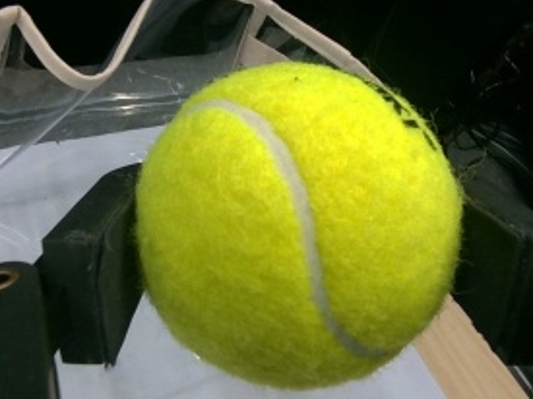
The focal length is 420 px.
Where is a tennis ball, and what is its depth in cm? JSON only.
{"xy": [301, 198], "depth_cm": 6.3}
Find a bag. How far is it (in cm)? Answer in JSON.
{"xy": [41, 175], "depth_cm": 39.7}
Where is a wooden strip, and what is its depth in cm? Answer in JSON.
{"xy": [470, 370], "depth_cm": 40.3}
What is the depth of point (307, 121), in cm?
6.8
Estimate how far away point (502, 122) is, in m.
1.82
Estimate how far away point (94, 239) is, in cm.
6.8
